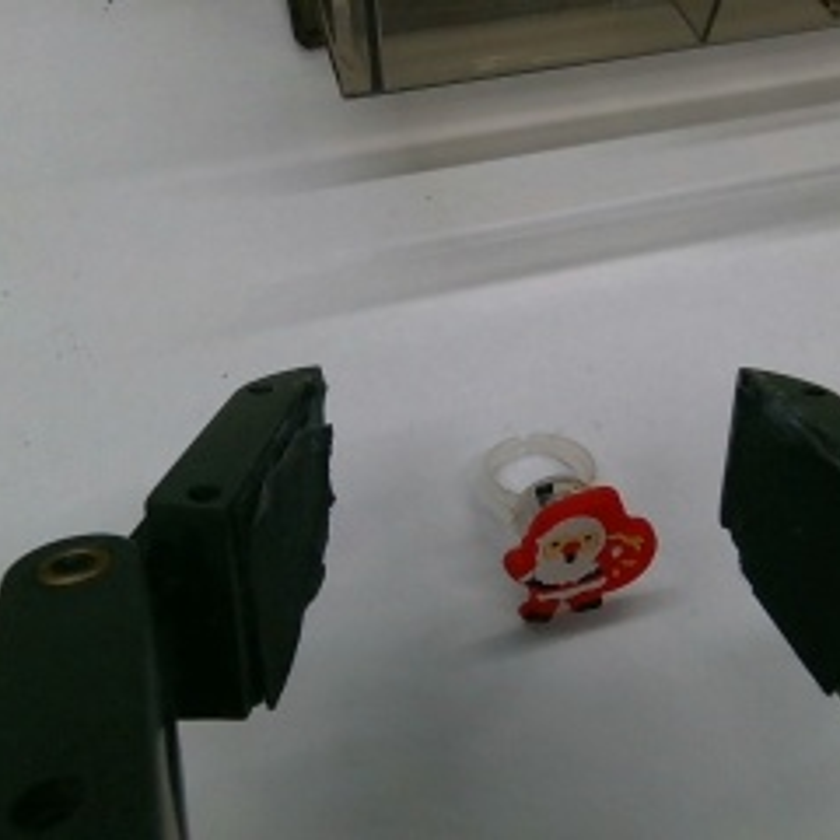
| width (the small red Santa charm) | 0.9 in |
